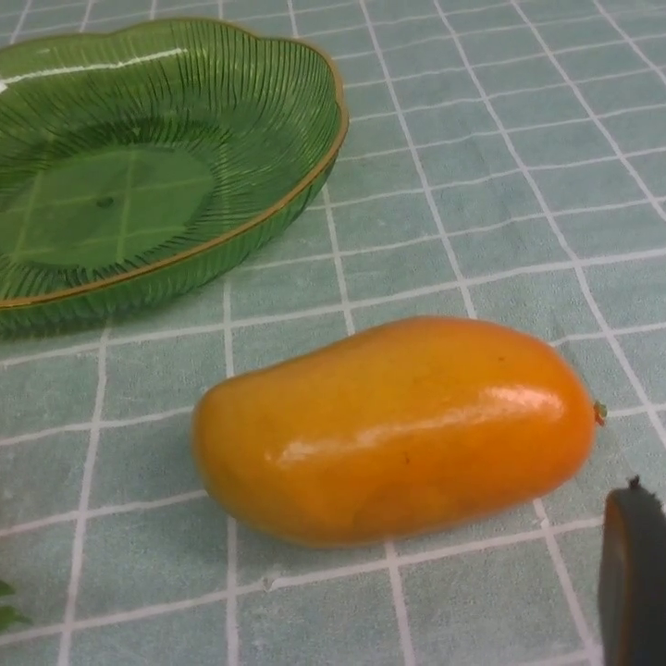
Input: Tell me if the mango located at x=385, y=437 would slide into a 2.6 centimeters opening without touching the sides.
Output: No
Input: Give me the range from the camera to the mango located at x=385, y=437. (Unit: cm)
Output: 22.6 centimeters
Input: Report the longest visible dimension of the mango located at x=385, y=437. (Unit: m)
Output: 0.112 meters
